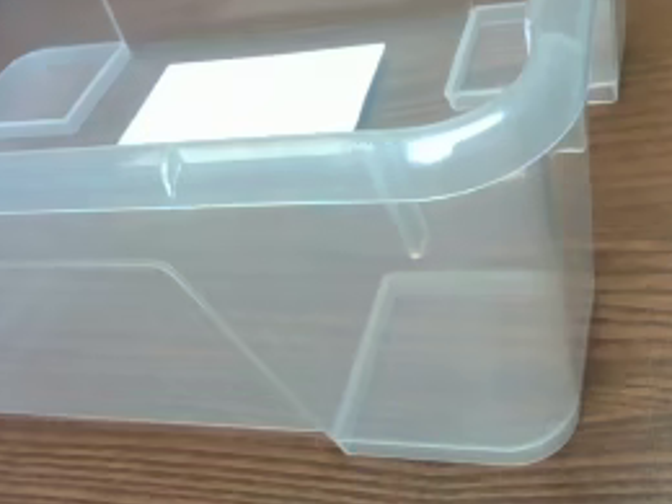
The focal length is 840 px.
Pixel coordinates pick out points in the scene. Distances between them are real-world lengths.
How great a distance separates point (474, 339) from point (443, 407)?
1.41 inches

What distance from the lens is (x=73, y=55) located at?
512 mm

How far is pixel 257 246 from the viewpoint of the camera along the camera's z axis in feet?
0.594

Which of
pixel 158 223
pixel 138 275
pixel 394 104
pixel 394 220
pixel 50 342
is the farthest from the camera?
pixel 394 104

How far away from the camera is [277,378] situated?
0.241 meters

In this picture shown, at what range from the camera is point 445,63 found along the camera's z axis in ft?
1.282

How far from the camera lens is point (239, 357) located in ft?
0.772

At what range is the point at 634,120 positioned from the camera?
0.330 meters

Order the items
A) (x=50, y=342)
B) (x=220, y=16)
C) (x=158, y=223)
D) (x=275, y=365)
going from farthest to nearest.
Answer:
(x=220, y=16) → (x=50, y=342) → (x=275, y=365) → (x=158, y=223)

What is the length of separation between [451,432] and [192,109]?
24.8 cm

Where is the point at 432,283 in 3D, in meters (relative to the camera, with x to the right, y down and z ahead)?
(0.021, 0.007, 0.180)

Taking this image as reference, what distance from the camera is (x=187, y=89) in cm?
44.7

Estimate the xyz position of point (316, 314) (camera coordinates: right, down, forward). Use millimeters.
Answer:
(-4, 15, 202)

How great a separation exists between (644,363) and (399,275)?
4.51 inches

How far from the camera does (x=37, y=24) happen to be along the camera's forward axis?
1.703ft

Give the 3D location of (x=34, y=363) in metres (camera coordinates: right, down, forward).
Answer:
(-0.092, 0.035, 0.277)

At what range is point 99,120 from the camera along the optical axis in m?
0.456

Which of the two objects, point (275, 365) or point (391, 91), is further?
point (391, 91)

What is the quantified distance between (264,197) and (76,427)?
193mm

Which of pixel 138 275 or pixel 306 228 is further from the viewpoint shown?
pixel 138 275

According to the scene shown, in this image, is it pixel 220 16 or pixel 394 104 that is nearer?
pixel 394 104

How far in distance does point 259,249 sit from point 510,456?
0.108 metres

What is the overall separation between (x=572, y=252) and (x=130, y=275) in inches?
4.17
